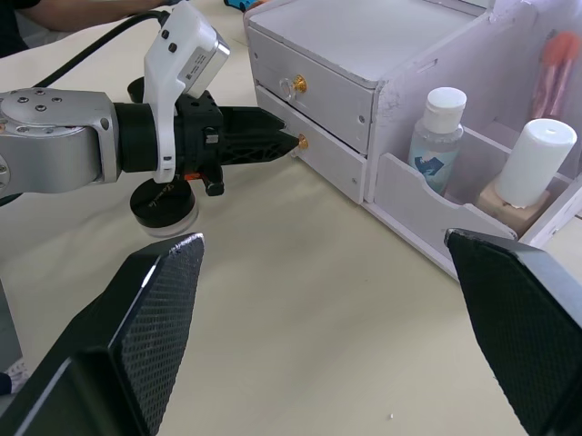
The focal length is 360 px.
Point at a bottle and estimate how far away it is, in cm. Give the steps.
Position in the image: (437, 135)
Endpoints: (426, 179), (449, 87)
Size in pixels = √((449 - 426)² + (179 - 87)²) = 95 px
Physical size ≈ 6.1 cm
Depth = focal length × physical size / size in pixels = 360 × 6.1 / 95 = 23.1 cm
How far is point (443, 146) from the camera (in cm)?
22.2
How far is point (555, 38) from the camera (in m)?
0.25
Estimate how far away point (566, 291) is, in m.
0.06
